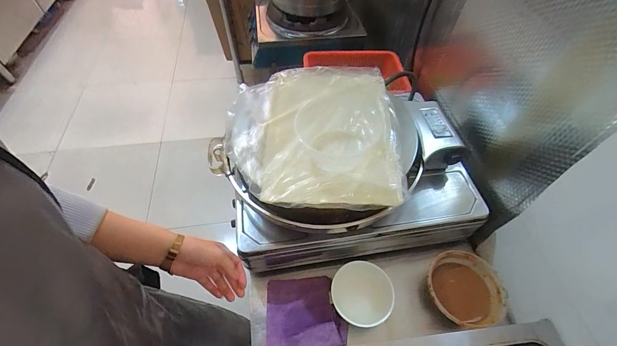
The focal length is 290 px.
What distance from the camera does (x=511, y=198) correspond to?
2.045 feet

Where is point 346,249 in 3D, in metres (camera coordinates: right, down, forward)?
(0.088, 0.177, 0.667)

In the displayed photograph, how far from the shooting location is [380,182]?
0.52 m

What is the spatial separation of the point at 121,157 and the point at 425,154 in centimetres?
162.8

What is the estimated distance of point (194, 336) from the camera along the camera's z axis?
1.455 feet

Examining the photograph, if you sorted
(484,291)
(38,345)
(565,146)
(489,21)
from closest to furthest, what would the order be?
(38,345), (565,146), (484,291), (489,21)

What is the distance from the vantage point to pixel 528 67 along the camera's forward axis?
55.1 cm

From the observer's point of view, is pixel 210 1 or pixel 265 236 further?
pixel 210 1

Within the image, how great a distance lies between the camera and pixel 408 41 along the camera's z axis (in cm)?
101.6

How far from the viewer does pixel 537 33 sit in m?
0.52

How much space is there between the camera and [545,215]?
57.5 centimetres

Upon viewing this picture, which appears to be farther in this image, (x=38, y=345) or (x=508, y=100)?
(x=508, y=100)

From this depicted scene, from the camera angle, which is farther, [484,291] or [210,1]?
[210,1]

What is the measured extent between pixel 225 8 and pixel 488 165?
1.51m

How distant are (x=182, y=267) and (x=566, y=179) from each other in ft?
2.17

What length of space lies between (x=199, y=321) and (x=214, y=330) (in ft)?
0.16

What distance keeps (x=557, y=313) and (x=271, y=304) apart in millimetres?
618

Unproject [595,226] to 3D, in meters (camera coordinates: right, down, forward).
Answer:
(0.529, 0.099, 0.535)

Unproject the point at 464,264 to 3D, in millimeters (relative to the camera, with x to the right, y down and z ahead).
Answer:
(372, 220, 692)

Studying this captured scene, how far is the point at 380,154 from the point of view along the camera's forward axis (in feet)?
1.92

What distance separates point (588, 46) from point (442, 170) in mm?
349

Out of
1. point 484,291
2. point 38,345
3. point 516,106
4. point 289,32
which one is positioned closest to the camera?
point 38,345

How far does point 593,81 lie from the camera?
453 mm
